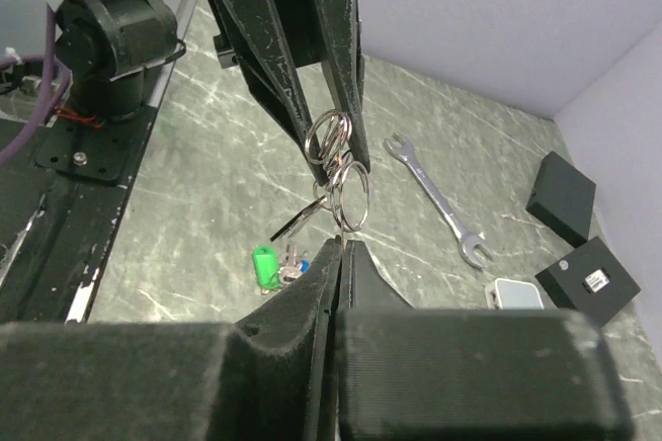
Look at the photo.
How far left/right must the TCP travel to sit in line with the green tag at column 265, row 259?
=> left 9.4 cm
